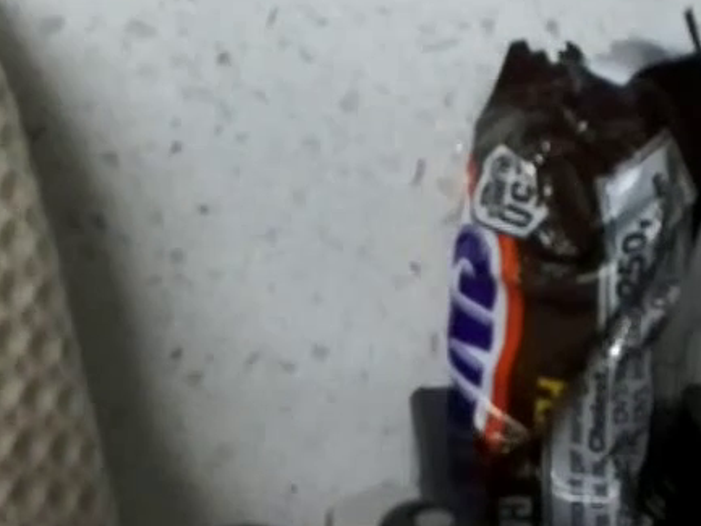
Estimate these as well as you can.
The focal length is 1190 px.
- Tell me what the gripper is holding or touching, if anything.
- Possibly the wrapped item; contact is unclear
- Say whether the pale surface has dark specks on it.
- Yes, it does
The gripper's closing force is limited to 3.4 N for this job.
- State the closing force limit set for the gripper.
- 3.4 N
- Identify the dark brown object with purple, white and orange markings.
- It is a wrapped snack, apparently a candy bar.
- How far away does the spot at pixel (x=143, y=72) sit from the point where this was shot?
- ~6.7 inches
